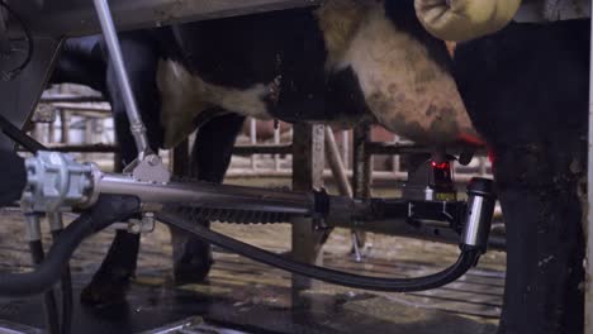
Work out how far the black cylinder at (479, 213) is from the camera's viewpoint. I need it in m.

2.40 m

Compute the depth of the chrome metal rod at (207, 195) in camera coordinates. I need it in m.

2.40 m

What's the depth of the black rubber hose at (325, 272) in this frame, in m?

2.58 m

